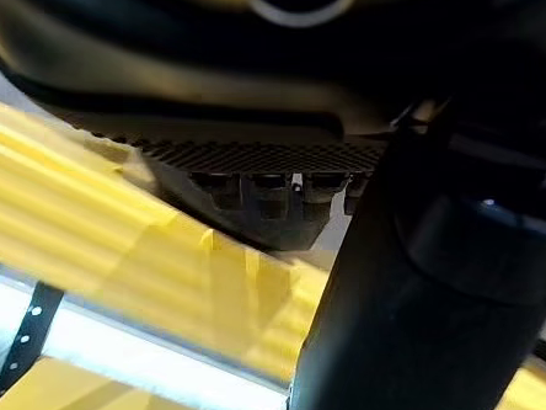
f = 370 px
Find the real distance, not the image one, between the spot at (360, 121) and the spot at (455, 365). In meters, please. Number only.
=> 0.044
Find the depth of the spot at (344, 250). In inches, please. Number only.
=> 2.8
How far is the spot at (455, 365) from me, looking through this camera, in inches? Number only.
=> 2.3
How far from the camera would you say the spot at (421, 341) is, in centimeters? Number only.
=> 6.1
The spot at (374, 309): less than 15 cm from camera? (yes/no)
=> Yes.
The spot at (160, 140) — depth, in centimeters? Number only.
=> 7.1
